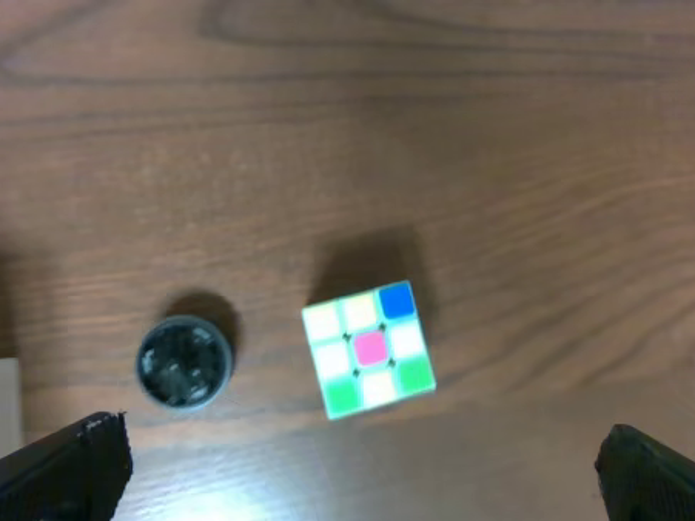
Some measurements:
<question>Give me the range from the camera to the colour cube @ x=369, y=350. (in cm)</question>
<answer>Around 25 cm.</answer>
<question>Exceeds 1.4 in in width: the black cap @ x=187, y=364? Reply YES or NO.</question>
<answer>YES</answer>
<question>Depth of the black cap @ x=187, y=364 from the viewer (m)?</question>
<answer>0.27 m or so.</answer>
